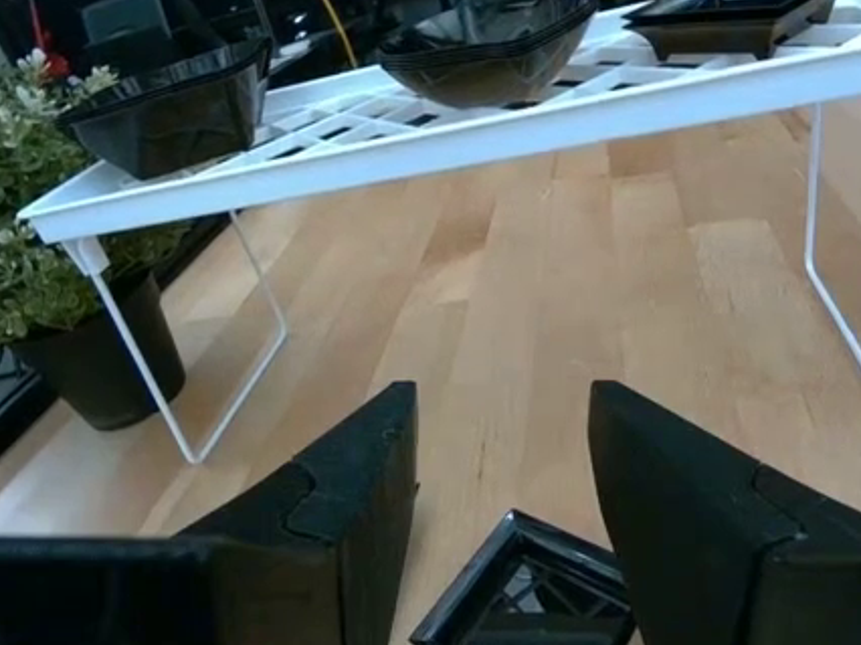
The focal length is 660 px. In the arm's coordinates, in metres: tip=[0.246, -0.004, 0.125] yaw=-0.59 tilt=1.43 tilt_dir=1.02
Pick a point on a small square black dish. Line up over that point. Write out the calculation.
Small square black dish: at (178, 114)
Going straight down, the gripper lands: below the picture
Offset right in the picture ≈ -0.116 m
Offset up in the picture ≈ 0.187 m
Picture right, in the arm's axes = (cos(yaw), sin(yaw)) = (cos(-0.59), sin(-0.59)) = (0.831, -0.556)
Picture up, in the arm's axes = (-sin(yaw), cos(yaw)) = (0.556, 0.831)
Move = offset right · picture right + offset up · picture up = -0.116 · (0.831, -0.556) + 0.187 · (0.556, 0.831) = (0.008, 0.220) m
Target = tip + move = (0.246, -0.004) + (0.008, 0.220) = (0.254, 0.216) m
Length of the move = √(0.008² + 0.220²) = 0.220 m
Lined up already (within 0.02 m)? 0.220 ≥ 0.02, so no
